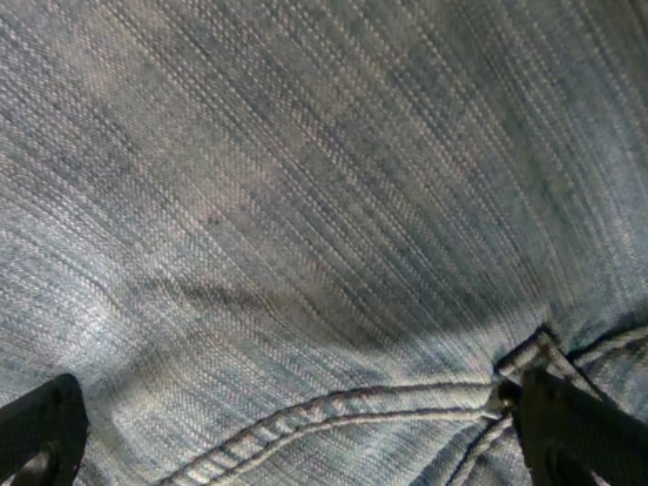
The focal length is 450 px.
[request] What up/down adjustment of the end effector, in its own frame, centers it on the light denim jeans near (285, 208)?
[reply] 1.4 in up
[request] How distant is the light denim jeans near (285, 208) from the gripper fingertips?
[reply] ~1.6 in
